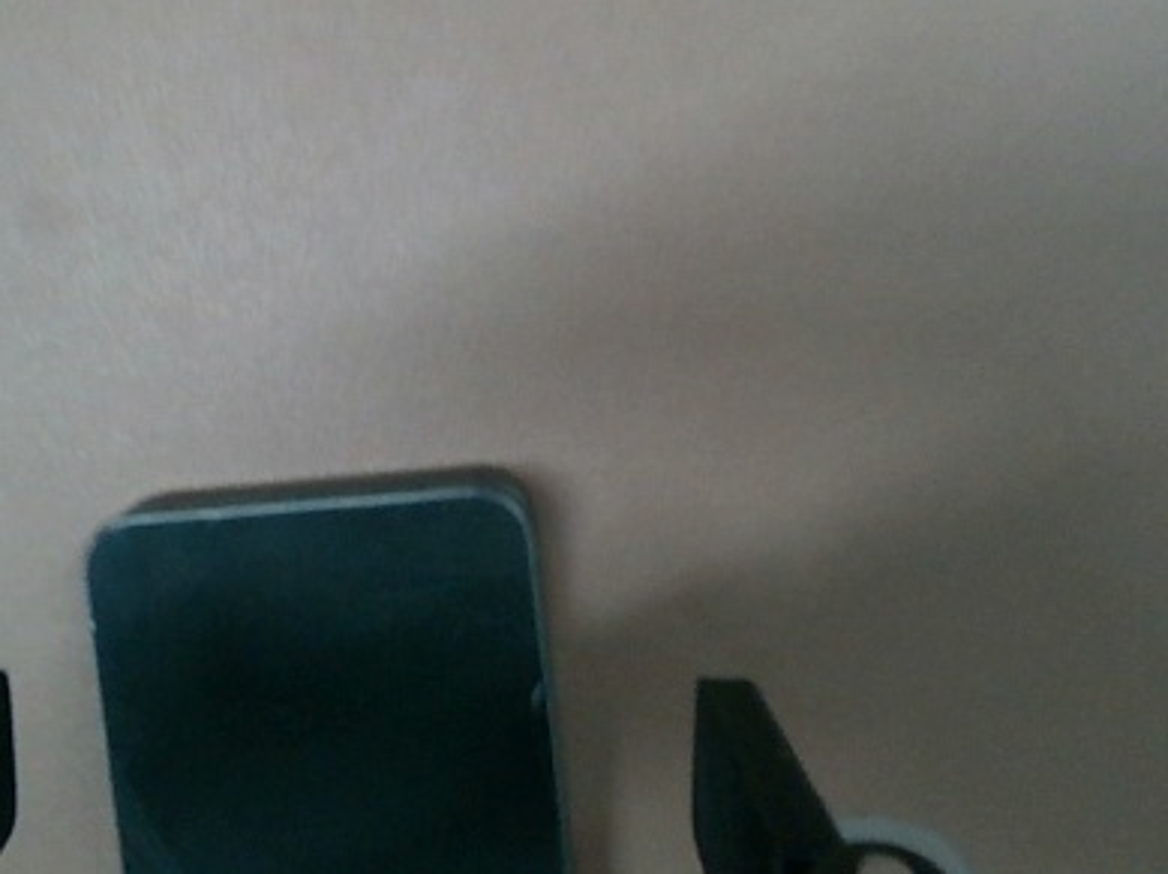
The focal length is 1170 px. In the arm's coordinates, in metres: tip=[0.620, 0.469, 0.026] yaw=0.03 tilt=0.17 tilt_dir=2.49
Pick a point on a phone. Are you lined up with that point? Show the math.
Phone: at (322, 653)
Spot straight below the gripper: (386, 663)
Error right in the image ~ -0.011 m
Error up in the image ~ 0.001 m
Image right, in the arm's axes = (cos(yaw), sin(yaw)) = (cos(0.03), sin(0.03)) = (1.000, 0.030)
Image up, in the arm's axes = (-sin(yaw), cos(yaw)) = (-0.030, 1.000)
Move = error right * image right + error up * image up = -0.011 * (1.000, 0.030) + 0.001 * (-0.030, 1.000) = (-0.011, 0.001) m
New position = tip + move = (0.620, 0.469) + (-0.011, 0.001) = (0.609, 0.470) m
Length of the move = sqrt((-0.011)**2 + 0.001**2) = 0.011 m
Lined up (within 0.02 m)? 0.011 < 0.02, so yes
